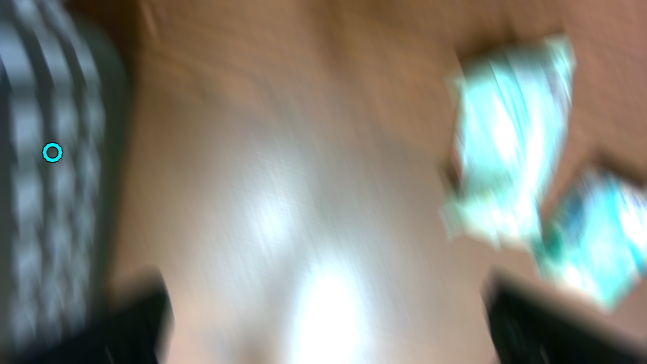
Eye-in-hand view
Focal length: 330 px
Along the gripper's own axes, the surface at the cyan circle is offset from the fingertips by 135 mm to the left, 15 mm up and 80 mm forward.
